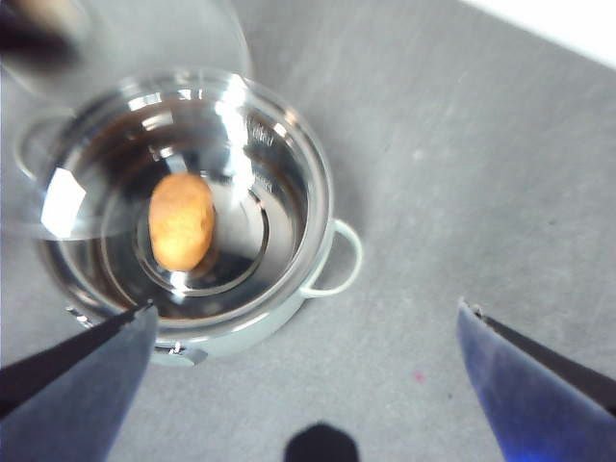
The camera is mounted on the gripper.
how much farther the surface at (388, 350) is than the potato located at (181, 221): 97 millimeters
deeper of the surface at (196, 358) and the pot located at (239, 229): the pot located at (239, 229)
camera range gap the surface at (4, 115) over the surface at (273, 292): 162 millimeters
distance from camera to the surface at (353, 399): 452 millimeters
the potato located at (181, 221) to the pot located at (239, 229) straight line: 103 millimeters
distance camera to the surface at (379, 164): 548 millimeters
